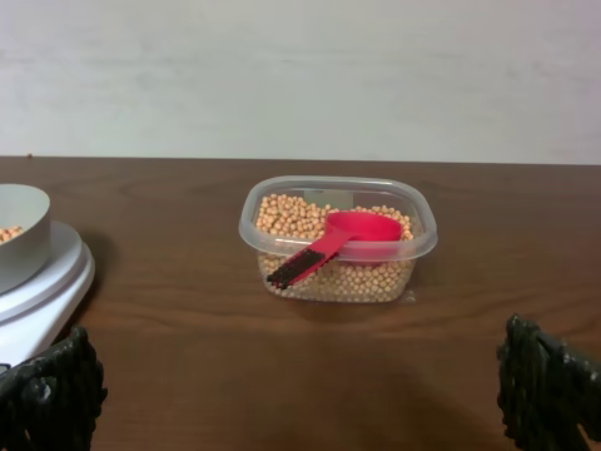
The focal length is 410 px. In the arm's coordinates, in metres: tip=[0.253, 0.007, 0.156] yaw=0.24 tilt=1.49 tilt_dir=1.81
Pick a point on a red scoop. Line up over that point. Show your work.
Red scoop: at (352, 226)
Spot straight below the gripper: below the picture
Error right in the picture ≈ 0.048 m
Error up in the picture ≈ 0.220 m
Picture right, in the arm's axes = (cos(yaw), sin(yaw)) = (cos(0.24), sin(0.24)) = (0.971, 0.238)
Picture up, in the arm's axes = (-sin(yaw), cos(yaw)) = (-0.238, 0.971)
Move = error right × picture right + error up × picture up = 0.048 × (0.971, 0.238) + 0.220 × (-0.238, 0.971) = (-0.006, 0.225) m
New position = tip + move = (0.253, 0.007) + (-0.006, 0.225) = (0.247, 0.232) m
Distance to move = √((-0.006)² + 0.225²) = 0.225 m
Already lined up (within 0.02 m)? 0.225 ≥ 0.02, so no
